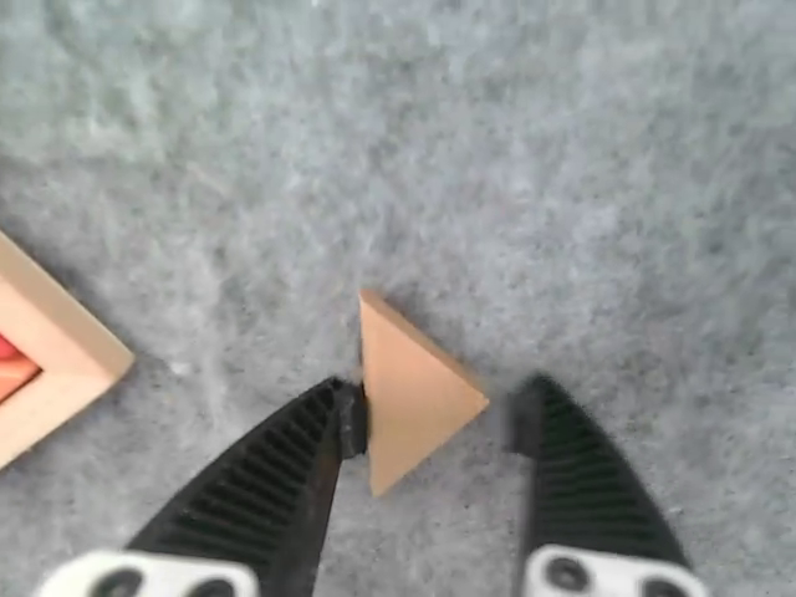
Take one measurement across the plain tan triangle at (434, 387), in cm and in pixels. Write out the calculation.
Real size ≈ 2.3 cm
Endpoints: (366, 392), (480, 385)
Apparent size = sqrt((480 - 366)^2 + (392 - 385)^2) = 114 px
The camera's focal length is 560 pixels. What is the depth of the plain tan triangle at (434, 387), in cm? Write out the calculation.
Distance = focal length * real size / apparent size = 560 * 2.3 / 114 = 11.3 cm
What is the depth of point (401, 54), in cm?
9.0
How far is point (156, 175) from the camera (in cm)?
9.7
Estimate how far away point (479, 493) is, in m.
0.13
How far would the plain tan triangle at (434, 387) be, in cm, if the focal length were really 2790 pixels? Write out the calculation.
Distance = focal length * real size / apparent size = 2790 * 2.3 / 114 = 56.3 cm
